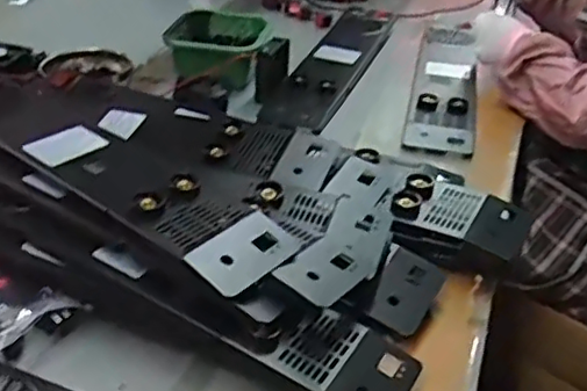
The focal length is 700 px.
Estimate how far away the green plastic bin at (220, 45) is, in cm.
114.5
